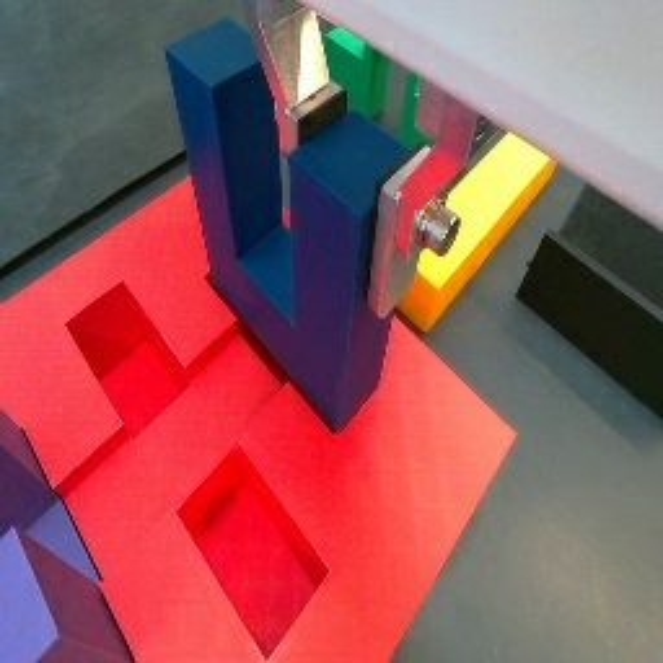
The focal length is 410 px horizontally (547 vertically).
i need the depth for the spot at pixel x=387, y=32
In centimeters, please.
Looks like 7.9 cm.
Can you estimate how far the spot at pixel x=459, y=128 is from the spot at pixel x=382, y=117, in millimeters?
My estimate is 341 mm.
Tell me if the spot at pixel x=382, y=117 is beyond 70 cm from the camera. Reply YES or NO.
NO
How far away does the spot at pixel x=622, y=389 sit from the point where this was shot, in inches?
10.7 in, roughly.
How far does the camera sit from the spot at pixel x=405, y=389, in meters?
Close to 0.204 m.
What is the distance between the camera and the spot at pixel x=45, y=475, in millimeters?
It's roughly 179 mm from the lens.
